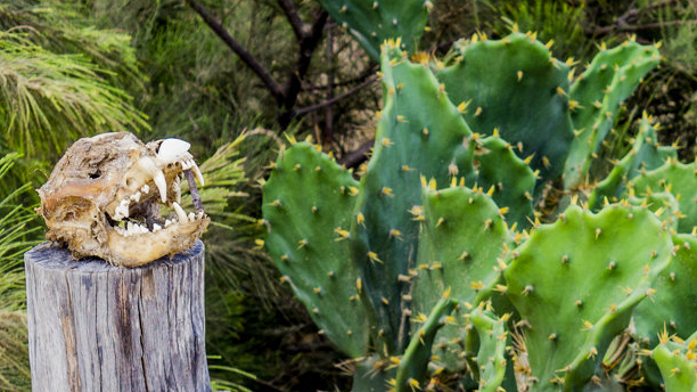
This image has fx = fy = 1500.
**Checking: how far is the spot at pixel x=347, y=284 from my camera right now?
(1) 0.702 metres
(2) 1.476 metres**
2

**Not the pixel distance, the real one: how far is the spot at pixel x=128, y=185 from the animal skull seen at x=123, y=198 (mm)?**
10 millimetres

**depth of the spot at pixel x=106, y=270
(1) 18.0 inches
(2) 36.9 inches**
2

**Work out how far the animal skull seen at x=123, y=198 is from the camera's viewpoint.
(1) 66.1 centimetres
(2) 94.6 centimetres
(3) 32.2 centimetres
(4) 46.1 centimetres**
2

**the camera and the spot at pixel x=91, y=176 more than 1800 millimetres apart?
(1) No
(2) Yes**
1

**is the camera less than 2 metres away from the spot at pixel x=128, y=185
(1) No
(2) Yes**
2

